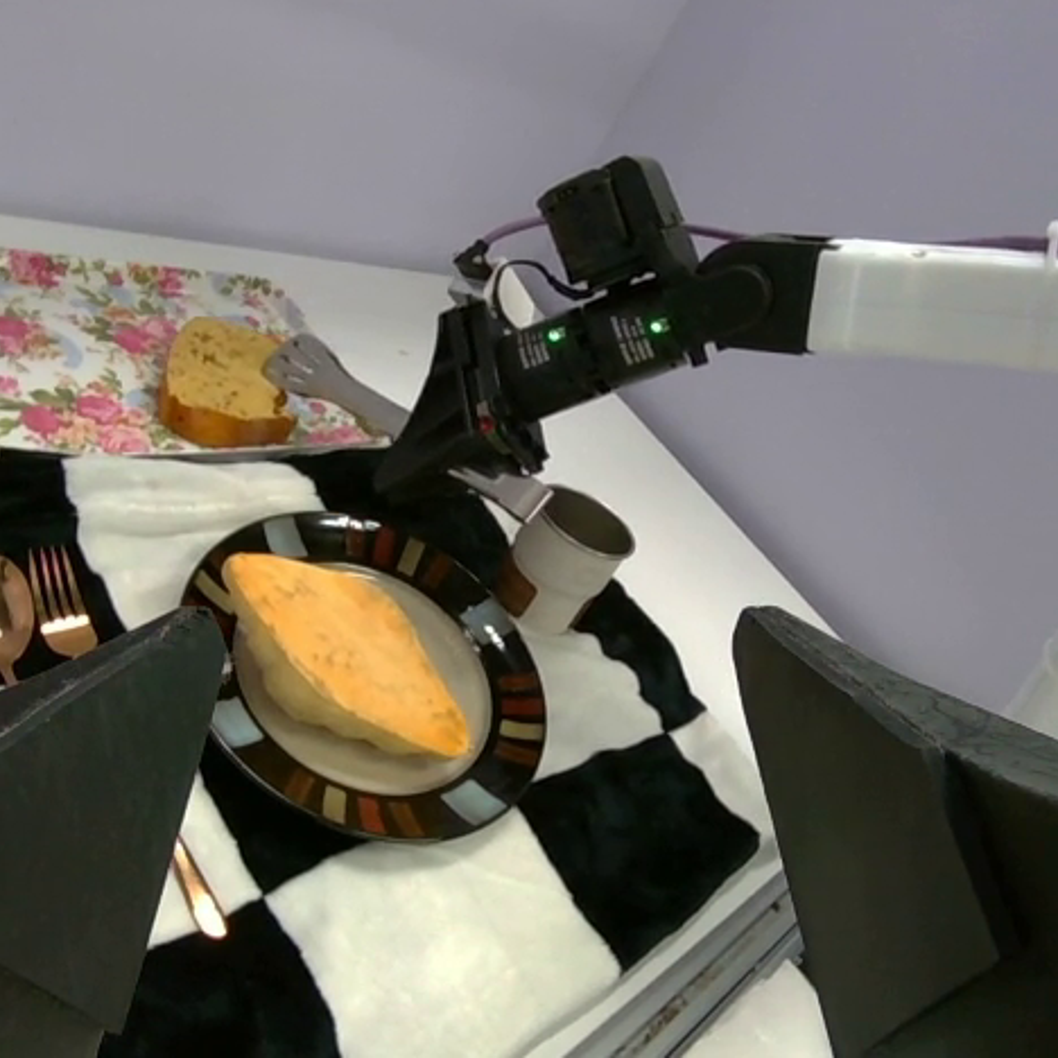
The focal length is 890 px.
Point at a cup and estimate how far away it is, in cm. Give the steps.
Location: (575, 543)
Endpoints: (519, 529), (598, 592)
Span in pixels = sqrt((598 - 519)**2 + (592 - 529)**2) = 101 px
Actual span ~ 6.9 cm
Distance = focal length * actual span / span in pixels = 890 * 6.9 / 101 = 60.8 cm
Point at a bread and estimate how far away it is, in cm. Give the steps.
Location: (337, 652)
Endpoints: (322, 726), (372, 583)
Span in pixels = sqrt((372 - 322)**2 + (726 - 583)**2) = 151 px
Actual span ~ 8.1 cm
Distance = focal length * actual span / span in pixels = 890 * 8.1 / 151 = 47.7 cm
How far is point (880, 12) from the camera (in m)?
0.804
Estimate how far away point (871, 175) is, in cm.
82.5
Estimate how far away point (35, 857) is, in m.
0.093
